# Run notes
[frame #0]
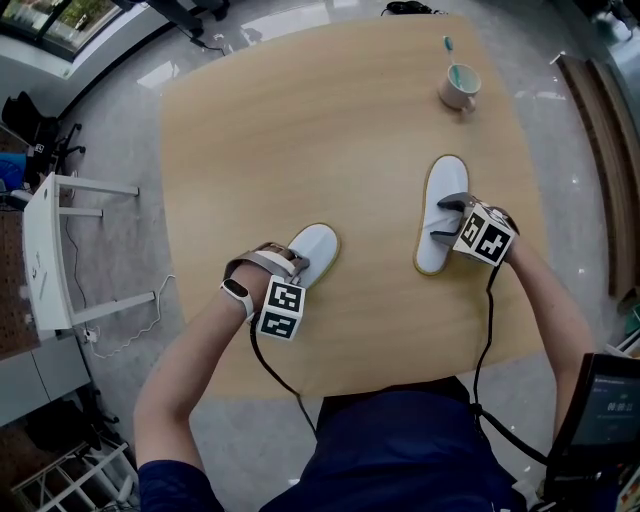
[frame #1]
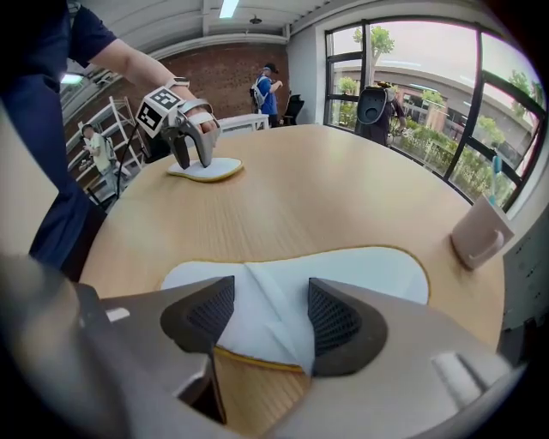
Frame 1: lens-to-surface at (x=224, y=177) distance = 9.5 inches
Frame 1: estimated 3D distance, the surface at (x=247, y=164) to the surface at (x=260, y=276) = 10.2 inches
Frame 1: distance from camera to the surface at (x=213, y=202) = 7.7 inches
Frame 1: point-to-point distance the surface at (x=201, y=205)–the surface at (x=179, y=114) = 8.0 inches
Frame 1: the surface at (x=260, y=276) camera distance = 4.0 inches
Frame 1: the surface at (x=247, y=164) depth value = 11.3 inches
